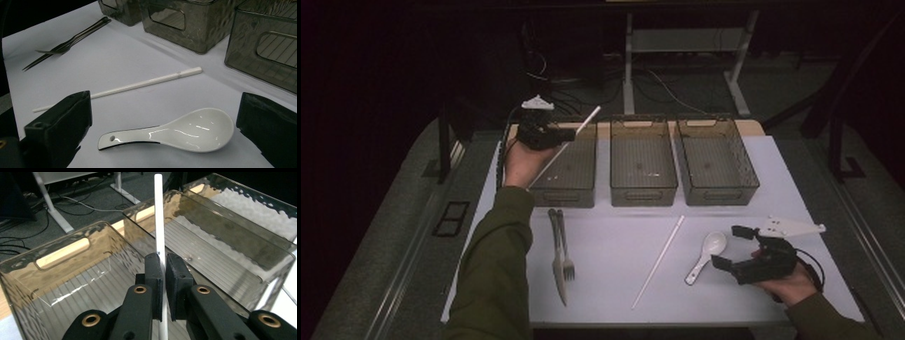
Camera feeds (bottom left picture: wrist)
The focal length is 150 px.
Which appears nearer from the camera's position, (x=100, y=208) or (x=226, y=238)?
(x=226, y=238)

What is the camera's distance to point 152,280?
79 millimetres

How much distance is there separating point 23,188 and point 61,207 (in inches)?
15.05

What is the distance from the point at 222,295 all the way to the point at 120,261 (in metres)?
0.18

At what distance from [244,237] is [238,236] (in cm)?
1.0

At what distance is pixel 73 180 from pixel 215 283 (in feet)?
6.51

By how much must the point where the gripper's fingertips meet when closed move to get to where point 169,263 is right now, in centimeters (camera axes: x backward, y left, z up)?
(2.0, -0.4, 0.3)

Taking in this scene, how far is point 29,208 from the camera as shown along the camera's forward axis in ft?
3.42

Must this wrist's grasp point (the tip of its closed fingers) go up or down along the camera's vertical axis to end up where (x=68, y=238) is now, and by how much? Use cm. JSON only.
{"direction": "up", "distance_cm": 3.3}

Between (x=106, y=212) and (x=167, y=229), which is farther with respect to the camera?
(x=106, y=212)

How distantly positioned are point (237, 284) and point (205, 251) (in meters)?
0.09

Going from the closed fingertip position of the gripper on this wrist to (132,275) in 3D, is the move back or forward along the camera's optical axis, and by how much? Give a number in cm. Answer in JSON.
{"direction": "forward", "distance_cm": 16.3}

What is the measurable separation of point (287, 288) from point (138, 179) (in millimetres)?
2086

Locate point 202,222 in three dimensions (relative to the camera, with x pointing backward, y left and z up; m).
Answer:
(-0.348, -0.124, 0.077)

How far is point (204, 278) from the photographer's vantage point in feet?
0.66

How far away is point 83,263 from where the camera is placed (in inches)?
10.68

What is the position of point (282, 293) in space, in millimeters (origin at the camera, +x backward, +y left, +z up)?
(-286, -254, -71)

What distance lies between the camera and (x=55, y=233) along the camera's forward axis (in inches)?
49.25

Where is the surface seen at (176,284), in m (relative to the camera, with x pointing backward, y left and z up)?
(-0.078, -0.015, -0.015)

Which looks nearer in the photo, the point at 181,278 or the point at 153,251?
the point at 181,278

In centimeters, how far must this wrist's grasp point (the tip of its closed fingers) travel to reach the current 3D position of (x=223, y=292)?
11.9

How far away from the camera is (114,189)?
1793 mm

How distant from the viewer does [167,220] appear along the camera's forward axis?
1.276ft

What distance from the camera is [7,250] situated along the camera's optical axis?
1.10m

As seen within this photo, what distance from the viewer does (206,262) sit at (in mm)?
314

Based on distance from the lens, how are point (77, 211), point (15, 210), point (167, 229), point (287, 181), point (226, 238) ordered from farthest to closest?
1. point (77, 211)
2. point (15, 210)
3. point (287, 181)
4. point (167, 229)
5. point (226, 238)

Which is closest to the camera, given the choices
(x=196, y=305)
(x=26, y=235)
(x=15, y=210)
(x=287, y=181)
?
(x=196, y=305)
